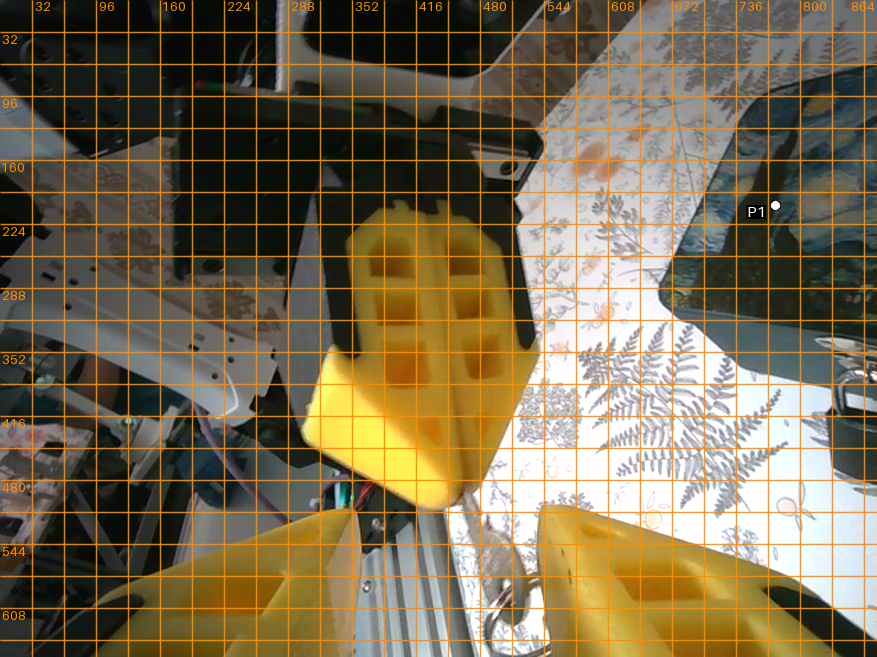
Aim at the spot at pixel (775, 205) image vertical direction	up
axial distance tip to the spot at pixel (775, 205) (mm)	165
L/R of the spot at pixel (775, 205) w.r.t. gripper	right
